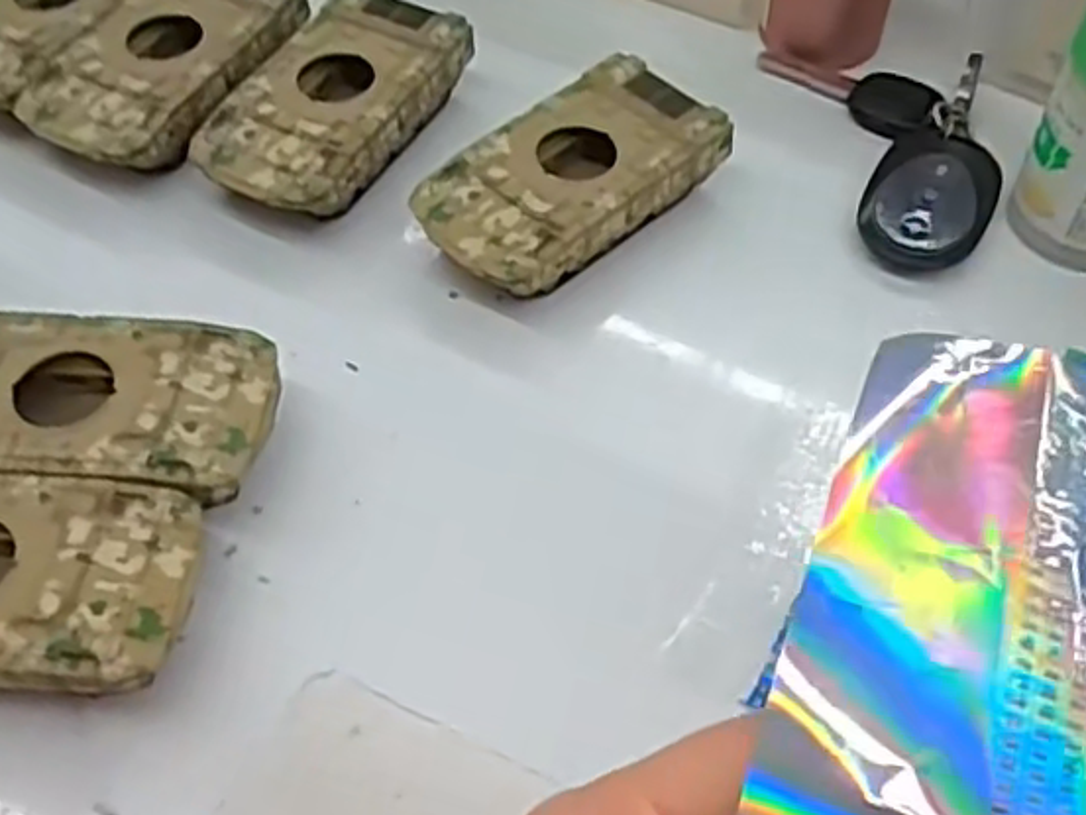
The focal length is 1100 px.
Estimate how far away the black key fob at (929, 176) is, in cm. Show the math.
Endpoints: (982, 54), (860, 238)
True span: about 7.3 cm
Span in pixels = sqrt((982 - 860)^2 + (238 - 54)^2) = 221 px
Distance = focal length * true span / span in pixels = 1100 * 7.3 / 221 = 36.3 cm
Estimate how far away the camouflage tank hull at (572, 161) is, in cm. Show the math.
Endpoints: (447, 258), (686, 94)
True span: about 9.0 cm
Span in pixels = sqrt((686 - 447)^2 + (258 - 94)^2) = 290 px
Distance = focal length * true span / span in pixels = 1100 * 9.0 / 290 = 34.1 cm
